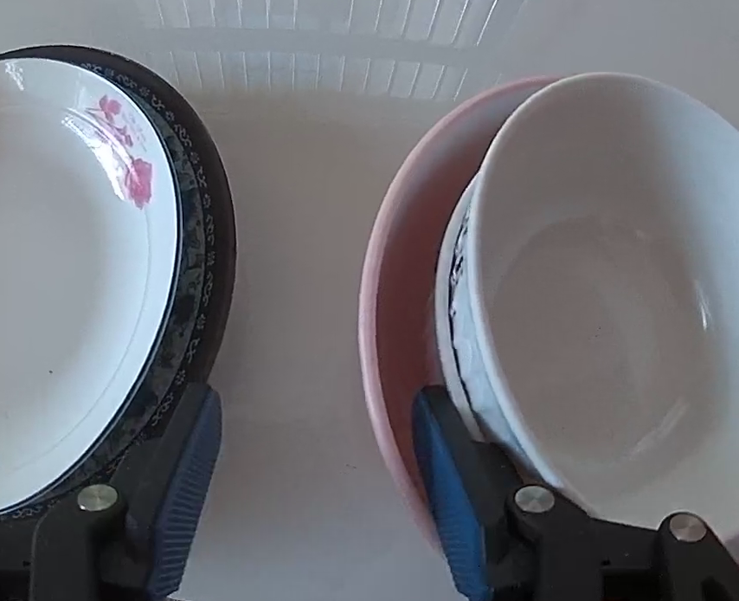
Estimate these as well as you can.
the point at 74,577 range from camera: 5.6 cm
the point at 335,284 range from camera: 19.3 cm
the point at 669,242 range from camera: 16.0 cm
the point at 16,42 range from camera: 20.9 cm
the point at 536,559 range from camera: 6.9 cm
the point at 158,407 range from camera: 14.1 cm
